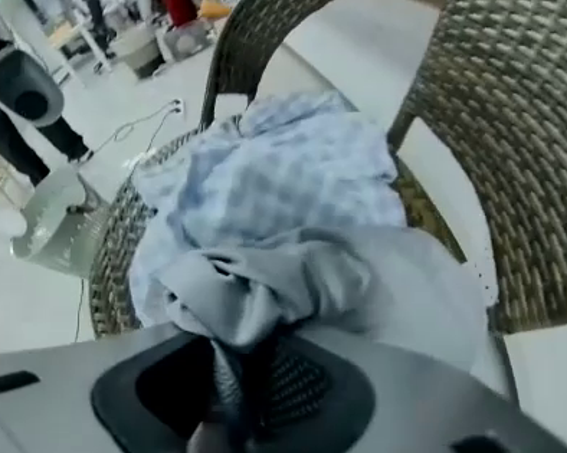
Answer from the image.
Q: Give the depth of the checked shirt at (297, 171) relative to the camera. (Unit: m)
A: About 0.183 m.
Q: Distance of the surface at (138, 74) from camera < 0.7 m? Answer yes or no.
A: No.
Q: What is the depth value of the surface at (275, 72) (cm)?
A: About 106.0 cm.
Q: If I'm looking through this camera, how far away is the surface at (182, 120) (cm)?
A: About 97.4 cm.
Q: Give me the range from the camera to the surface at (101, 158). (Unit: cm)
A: About 95.6 cm.
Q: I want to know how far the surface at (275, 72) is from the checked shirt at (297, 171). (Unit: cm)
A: About 120.2 cm.
